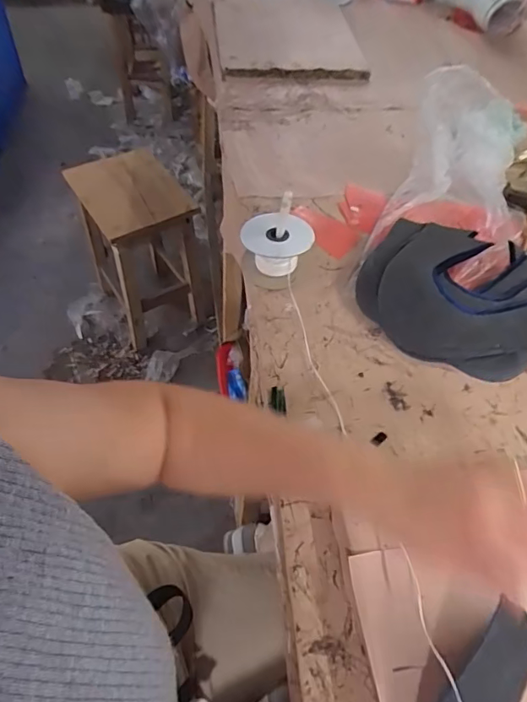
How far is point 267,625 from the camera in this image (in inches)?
22.20

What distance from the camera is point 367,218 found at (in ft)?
2.38

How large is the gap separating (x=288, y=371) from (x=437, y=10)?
3.684 ft

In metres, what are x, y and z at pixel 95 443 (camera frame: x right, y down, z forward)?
(-0.116, 0.064, 0.339)

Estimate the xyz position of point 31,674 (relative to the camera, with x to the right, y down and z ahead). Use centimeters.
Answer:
(-11.0, 15.4, 23.4)

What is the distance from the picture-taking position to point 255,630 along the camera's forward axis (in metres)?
0.56

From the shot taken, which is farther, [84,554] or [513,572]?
[513,572]

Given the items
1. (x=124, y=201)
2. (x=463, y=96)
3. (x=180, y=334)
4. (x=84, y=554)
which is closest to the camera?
(x=84, y=554)

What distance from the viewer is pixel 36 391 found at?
33.0 centimetres

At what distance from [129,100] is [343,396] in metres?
2.17

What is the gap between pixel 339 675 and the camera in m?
0.39

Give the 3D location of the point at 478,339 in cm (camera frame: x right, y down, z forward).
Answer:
(24.2, -1.3, 55.7)

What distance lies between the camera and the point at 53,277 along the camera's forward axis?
162.6 cm

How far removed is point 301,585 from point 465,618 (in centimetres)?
13.4

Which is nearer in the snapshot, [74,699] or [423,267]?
[74,699]

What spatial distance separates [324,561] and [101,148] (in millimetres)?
1999

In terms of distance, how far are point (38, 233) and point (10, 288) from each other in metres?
0.32

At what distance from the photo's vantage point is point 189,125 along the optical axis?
2.16 m

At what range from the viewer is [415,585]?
0.41m

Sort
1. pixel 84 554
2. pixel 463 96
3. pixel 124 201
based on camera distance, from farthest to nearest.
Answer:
pixel 124 201 → pixel 463 96 → pixel 84 554

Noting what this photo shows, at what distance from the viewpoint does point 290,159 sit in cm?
80.9

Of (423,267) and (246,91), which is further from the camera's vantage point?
(246,91)

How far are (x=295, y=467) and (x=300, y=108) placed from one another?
741mm
